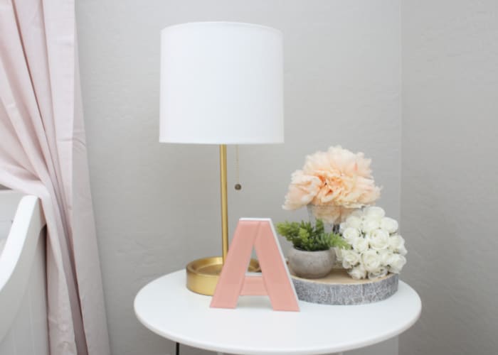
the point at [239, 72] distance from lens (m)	1.5
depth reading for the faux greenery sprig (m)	1.5
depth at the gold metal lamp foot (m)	1.6
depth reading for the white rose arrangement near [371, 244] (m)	1.5
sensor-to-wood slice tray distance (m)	1.5
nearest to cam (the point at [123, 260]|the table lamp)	table lamp
